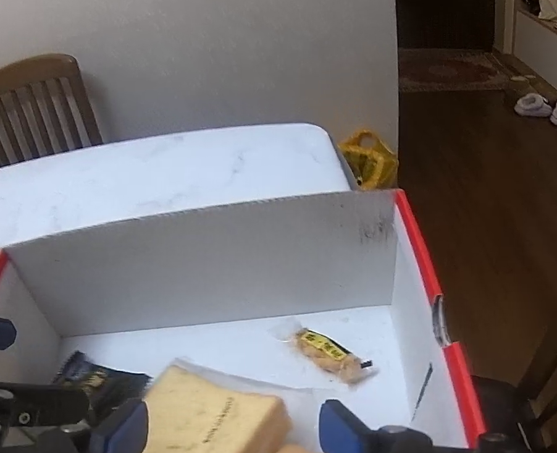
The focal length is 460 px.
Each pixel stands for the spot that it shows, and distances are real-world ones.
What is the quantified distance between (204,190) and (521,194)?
1.536 meters

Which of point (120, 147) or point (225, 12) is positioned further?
point (225, 12)

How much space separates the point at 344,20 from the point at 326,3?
0.069m

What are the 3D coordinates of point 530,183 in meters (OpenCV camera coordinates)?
(1.027, -0.209, 1.681)

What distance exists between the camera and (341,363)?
11.54 inches

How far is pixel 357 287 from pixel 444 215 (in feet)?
4.445

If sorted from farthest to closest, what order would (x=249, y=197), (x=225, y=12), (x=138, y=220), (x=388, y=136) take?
(x=388, y=136), (x=225, y=12), (x=249, y=197), (x=138, y=220)

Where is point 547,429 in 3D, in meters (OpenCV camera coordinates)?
(0.406, 0.277, 0.545)

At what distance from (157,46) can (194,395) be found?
3.700ft

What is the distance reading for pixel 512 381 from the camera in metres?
1.042

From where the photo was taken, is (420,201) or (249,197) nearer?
(249,197)

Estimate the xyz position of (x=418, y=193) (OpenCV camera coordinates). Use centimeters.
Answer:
(52.9, -13.4, 168.5)

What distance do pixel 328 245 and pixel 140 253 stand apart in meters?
0.127

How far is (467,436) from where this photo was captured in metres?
0.162

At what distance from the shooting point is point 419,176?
176.9 cm

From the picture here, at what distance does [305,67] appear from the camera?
4.104ft

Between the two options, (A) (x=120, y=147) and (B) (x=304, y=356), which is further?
(A) (x=120, y=147)

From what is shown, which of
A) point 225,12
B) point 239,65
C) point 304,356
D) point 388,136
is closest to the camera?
point 304,356

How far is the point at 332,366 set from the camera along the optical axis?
29.6 cm

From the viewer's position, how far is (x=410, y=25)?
2619mm

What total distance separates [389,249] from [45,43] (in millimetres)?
1215

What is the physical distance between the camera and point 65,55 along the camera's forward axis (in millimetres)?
1072

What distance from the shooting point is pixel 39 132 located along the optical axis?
123.0 centimetres
